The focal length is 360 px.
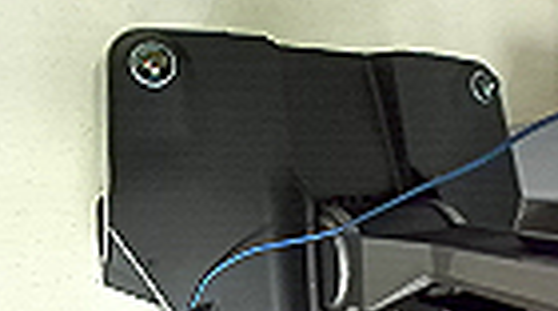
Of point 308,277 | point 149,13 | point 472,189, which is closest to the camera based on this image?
point 308,277

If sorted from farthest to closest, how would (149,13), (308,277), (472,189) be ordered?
(149,13) > (472,189) > (308,277)

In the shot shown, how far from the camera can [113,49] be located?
42.2cm

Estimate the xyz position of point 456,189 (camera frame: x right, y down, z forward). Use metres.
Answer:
(0.274, 0.053, 0.568)

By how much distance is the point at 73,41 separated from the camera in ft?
2.182

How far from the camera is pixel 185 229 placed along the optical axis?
16.15 inches

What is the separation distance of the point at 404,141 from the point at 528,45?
0.862m

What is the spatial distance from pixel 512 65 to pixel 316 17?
2.100 ft

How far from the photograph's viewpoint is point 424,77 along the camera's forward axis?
592 mm

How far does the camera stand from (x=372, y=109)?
0.589 meters

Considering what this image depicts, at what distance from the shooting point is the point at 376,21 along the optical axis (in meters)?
0.933

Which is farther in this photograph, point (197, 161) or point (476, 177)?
point (476, 177)

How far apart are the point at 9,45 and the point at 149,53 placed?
0.388m

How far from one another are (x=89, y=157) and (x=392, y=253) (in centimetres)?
56.0

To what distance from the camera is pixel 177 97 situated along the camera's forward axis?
17.32 inches

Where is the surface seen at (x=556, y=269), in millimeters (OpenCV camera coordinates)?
(165, 68, 219)

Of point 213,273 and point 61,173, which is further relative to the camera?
point 61,173

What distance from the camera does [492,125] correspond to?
627 millimetres

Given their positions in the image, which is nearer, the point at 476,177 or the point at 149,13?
the point at 476,177

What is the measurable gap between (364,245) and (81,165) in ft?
1.755

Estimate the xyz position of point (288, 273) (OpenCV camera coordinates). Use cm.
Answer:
(1.1, 13.6, 41.6)

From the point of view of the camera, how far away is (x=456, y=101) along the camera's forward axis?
0.606 meters

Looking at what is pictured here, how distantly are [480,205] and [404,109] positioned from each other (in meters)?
0.198
